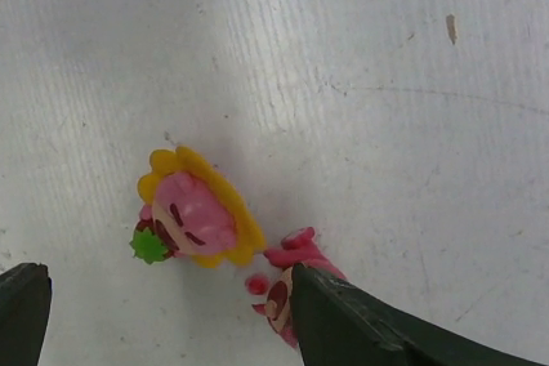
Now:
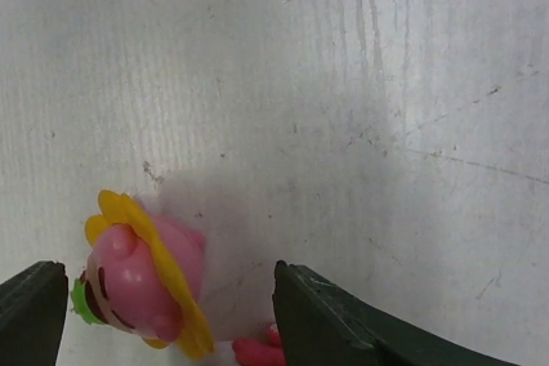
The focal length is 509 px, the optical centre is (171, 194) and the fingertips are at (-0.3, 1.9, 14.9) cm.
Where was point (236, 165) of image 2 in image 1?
[238, 122]
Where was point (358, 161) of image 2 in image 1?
[328, 102]
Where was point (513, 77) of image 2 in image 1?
[421, 26]
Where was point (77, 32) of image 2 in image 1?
[93, 39]
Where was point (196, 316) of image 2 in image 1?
[250, 224]
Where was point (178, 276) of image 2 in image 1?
[235, 196]
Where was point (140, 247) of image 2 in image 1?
[198, 183]
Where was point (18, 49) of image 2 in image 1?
[42, 60]
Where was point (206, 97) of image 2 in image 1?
[206, 74]
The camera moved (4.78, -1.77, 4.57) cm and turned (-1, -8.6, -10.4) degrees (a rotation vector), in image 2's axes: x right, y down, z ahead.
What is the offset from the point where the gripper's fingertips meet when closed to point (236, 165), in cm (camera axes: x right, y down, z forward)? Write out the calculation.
Match in image 1: (238, 122)
Lens distortion: small
With the camera's turn undone = (238, 122) rotated by (1, 8.6, 10.4) degrees = (331, 131)
Shift in x = 331 - 236 = 95 px
Pixels from centre = 331 - 171 = 160 px
Depth = (focal length · move right - pixels from centre · move ahead) / shift = (509 · 4.78 - 160 · 4.57) / 95 = (2433.02 - 731.2) / 95 = 1701.82 / 95 = 17.9 cm
Right of the camera = (x - centre x) · depth / focal length = (236 - 171) · 17.9 / 509 = 2.3 cm
Down from the camera = (y - centre y) · depth / focal length = (165 - 194) · 17.9 / 509 = -1.0 cm
From the fingertips = (right, down, depth) - fingertips = (2.3, -1.0, 17.9) - (-0.3, 1.9, 14.9) = (2.6, -2.9, 3.0) cm
Between the fingers? no
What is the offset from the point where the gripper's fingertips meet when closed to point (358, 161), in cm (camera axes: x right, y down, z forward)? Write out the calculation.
Match in image 1: (328, 102)
Lens distortion: small
With the camera's turn undone = (328, 102) rotated by (1, 8.6, 10.4) degrees = (433, 126)
Shift in x = 433 - 358 = 75 px
Pixels from centre = 433 - 171 = 262 px
Depth = (focal length · move right - pixels from centre · move ahead) / shift = (509 · 4.78 - 262 · 4.57) / 75 = (2433.02 - 1197.34) / 75 = 1235.68 / 75 = 16.5 cm
Right of the camera = (x - centre x) · depth / focal length = (358 - 171) · 16.5 / 509 = 6.1 cm
Down from the camera = (y - centre y) · depth / focal length = (161 - 194) · 16.5 / 509 = -1.1 cm
From the fingertips = (right, down, depth) - fingertips = (6.1, -1.1, 16.5) - (-0.3, 1.9, 14.9) = (6.4, -3.0, 1.6) cm
Between the fingers? no
